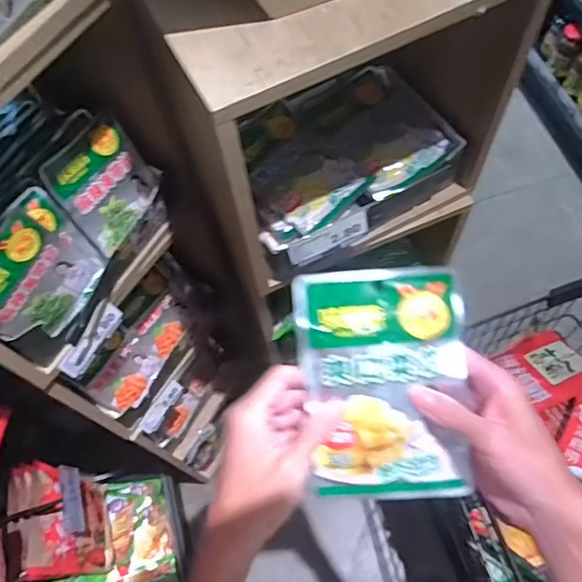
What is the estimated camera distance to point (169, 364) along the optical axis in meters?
0.87

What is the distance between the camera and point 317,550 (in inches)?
52.39

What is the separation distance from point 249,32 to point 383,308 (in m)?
0.22

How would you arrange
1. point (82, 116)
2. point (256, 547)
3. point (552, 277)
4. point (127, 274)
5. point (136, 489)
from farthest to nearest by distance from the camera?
point (552, 277), point (136, 489), point (127, 274), point (82, 116), point (256, 547)

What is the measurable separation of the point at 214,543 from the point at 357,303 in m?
0.18

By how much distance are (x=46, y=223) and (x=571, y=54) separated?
1.62 metres

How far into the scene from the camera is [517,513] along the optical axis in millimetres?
357

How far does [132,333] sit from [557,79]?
1.51 meters

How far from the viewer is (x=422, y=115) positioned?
0.63m

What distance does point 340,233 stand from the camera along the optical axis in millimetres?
581

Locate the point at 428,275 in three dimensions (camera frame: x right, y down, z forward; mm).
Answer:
(95, -11, 375)

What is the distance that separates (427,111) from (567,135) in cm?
130.8

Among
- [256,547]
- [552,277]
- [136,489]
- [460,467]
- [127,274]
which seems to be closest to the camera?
[256,547]

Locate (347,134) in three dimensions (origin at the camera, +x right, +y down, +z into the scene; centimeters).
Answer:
(6.5, -18.2, 63.1)

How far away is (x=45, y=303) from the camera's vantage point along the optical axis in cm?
54.8

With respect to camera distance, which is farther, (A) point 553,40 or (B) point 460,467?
(A) point 553,40

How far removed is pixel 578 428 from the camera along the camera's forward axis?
782 millimetres

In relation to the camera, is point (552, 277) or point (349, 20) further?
point (552, 277)

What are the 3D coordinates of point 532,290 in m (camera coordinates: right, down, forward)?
(0.707, -0.001, 1.598)

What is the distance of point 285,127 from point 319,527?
105.9 cm

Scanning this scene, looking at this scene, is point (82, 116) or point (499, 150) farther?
point (499, 150)

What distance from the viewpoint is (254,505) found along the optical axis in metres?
0.34

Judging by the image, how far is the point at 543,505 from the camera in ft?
1.11
